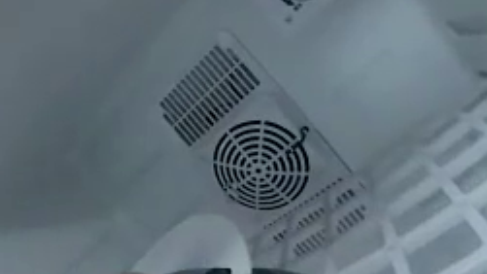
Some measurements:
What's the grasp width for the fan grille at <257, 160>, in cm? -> 8.4cm.
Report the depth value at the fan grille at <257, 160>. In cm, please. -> 24.5cm.
